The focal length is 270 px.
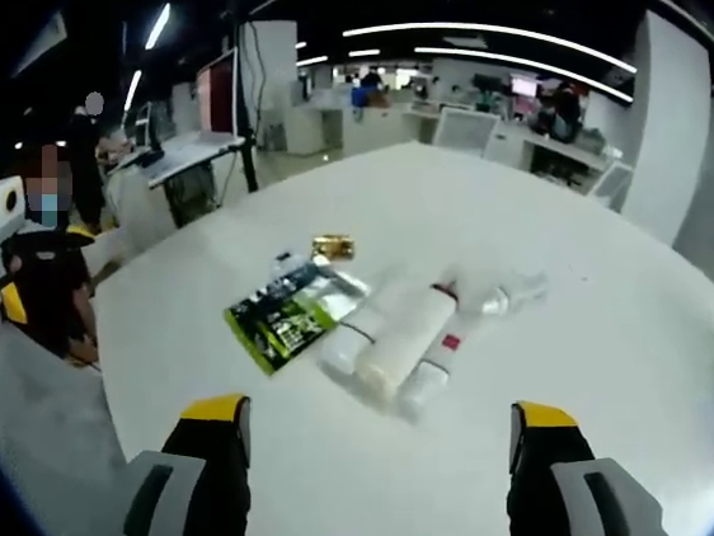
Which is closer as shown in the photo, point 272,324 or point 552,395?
point 552,395

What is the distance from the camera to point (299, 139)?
10.966 ft

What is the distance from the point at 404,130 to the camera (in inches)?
91.87

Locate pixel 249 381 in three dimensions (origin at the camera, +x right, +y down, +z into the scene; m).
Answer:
(-0.107, 0.111, 0.233)

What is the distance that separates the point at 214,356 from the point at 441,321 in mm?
245

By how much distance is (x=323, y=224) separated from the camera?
0.474 m

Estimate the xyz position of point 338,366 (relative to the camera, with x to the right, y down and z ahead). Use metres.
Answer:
(-0.017, 0.090, 0.235)

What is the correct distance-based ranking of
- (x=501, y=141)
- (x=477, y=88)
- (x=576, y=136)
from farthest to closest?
(x=477, y=88) → (x=576, y=136) → (x=501, y=141)

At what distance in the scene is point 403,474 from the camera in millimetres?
163

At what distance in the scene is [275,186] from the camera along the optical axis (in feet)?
2.151

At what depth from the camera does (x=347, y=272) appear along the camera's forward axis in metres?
0.364

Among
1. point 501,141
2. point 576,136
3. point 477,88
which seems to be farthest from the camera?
point 477,88

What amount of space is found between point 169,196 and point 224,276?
4.398ft

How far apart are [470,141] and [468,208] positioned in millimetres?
1415

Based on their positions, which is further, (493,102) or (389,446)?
(493,102)

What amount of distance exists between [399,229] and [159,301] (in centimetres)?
41.0

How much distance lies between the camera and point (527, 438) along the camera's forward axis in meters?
0.063

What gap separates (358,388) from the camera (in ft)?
0.754

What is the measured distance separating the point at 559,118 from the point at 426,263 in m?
3.844

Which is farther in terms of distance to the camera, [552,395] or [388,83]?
[388,83]

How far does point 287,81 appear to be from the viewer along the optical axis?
10.466 ft

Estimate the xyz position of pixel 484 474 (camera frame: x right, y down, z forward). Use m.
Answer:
(0.102, 0.168, 0.152)

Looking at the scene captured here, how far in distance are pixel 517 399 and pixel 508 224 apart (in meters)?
0.377
